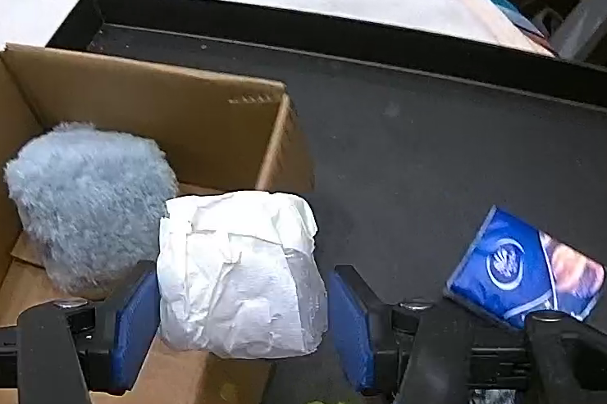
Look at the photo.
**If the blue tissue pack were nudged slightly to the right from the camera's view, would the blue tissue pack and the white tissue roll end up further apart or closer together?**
further apart

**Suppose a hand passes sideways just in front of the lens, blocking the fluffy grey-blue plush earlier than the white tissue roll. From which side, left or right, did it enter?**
left

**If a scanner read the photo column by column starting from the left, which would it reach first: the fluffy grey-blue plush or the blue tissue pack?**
the fluffy grey-blue plush

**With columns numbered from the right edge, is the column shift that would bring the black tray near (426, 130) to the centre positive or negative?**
positive

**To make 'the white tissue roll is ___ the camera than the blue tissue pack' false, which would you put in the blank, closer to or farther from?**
farther from

